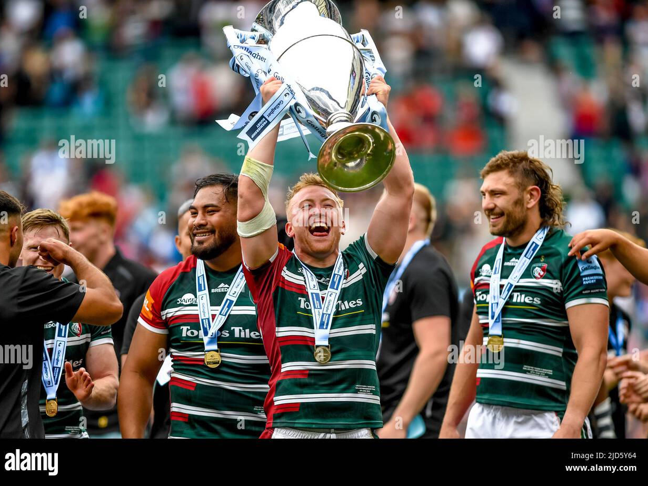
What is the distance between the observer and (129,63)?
16331 mm

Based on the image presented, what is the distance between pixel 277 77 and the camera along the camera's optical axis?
3796 mm

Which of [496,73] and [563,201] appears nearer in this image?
[563,201]

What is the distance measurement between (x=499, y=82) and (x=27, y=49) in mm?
8417

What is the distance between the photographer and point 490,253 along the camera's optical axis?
4941mm

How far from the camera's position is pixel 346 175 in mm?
3616

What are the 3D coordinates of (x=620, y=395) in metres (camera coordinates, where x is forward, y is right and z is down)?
(4.96, 1.61, 0.83)

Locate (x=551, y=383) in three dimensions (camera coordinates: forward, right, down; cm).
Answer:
(456, 113, 70)

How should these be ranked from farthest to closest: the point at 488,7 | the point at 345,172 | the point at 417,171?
1. the point at 488,7
2. the point at 417,171
3. the point at 345,172

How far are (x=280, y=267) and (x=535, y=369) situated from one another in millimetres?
1437

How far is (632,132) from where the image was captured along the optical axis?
15332 mm

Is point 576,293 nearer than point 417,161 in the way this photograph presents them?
Yes

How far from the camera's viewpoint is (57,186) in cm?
1379

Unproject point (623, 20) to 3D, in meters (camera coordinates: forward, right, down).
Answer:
(17.44, 5.72, -4.25)

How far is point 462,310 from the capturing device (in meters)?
6.24

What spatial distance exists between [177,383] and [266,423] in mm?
593

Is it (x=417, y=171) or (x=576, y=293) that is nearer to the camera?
(x=576, y=293)

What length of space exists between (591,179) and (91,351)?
11519mm

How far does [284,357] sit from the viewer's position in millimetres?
3935

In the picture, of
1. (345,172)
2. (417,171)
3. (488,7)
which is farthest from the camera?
(488,7)

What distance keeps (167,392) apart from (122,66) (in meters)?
12.1

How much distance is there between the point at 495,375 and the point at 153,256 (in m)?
8.90

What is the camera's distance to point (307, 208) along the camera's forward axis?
408 cm
